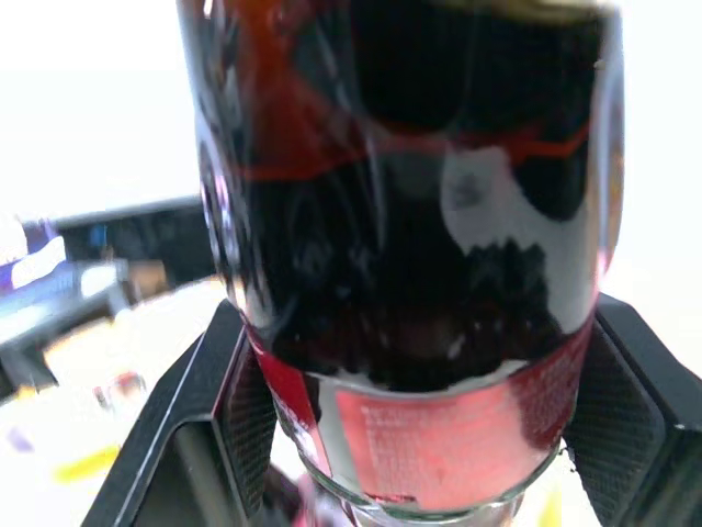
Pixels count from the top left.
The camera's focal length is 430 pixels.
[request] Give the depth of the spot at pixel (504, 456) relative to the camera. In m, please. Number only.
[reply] 0.062
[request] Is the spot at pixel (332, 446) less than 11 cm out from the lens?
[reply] yep
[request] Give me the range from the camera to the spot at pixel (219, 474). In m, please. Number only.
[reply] 0.061
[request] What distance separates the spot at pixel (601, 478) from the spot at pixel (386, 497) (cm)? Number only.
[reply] 3.3
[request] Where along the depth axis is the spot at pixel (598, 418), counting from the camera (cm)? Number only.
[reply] 6.6
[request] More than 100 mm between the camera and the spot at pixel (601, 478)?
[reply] nope
